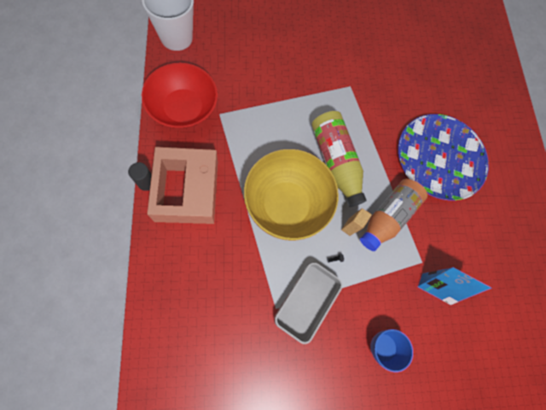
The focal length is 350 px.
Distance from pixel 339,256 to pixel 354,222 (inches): 2.7
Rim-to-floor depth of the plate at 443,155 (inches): 0.4
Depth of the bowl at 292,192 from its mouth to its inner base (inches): 2.2
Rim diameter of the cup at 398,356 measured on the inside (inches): 2.1
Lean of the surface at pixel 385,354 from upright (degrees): 90
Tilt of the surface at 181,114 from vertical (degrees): 90
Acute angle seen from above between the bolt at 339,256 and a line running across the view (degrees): 13
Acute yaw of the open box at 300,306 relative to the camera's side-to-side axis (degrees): 56
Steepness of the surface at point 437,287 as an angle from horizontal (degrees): 74
